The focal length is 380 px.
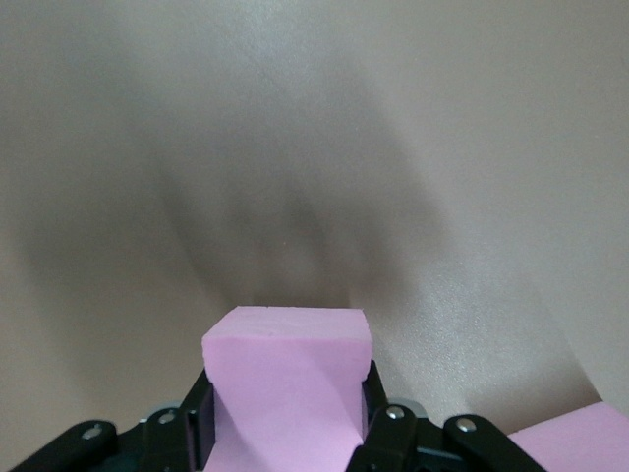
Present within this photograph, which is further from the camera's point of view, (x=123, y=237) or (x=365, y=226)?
(x=123, y=237)

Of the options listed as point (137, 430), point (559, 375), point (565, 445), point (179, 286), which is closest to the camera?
point (137, 430)

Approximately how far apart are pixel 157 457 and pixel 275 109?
19.2 centimetres

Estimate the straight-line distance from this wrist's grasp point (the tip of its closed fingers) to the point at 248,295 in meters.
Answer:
0.08

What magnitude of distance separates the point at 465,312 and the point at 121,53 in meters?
0.27

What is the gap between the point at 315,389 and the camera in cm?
13.6

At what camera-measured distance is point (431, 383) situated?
215mm

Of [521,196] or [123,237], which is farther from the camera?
[123,237]

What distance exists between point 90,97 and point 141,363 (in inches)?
6.98

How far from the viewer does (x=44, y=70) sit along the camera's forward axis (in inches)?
10.03

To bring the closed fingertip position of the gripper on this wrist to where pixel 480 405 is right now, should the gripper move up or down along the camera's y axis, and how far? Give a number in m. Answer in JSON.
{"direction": "down", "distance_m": 0.034}

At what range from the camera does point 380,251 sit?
0.723ft

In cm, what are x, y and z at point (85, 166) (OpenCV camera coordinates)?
(-15.3, -4.7, 24.9)

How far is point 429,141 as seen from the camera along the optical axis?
0.22m

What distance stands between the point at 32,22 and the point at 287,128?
0.637ft

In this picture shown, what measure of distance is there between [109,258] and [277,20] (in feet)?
0.60

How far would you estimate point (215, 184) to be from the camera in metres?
0.24

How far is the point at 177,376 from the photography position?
0.782 feet

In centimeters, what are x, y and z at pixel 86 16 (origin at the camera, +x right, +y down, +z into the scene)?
(-15.3, -14.7, 25.1)

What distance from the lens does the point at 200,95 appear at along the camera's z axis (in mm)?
238

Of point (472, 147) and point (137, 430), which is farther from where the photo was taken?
point (472, 147)

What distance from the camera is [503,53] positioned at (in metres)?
0.21

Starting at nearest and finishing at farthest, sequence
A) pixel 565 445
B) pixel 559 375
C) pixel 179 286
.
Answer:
1. pixel 565 445
2. pixel 559 375
3. pixel 179 286

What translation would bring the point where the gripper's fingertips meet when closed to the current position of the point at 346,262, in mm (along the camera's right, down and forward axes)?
(28, -45, 60)

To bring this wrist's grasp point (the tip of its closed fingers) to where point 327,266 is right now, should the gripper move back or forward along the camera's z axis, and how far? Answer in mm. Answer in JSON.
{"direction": "forward", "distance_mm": 61}

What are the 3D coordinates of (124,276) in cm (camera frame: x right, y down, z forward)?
(-12.4, 2.5, 24.5)

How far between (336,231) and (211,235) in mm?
78
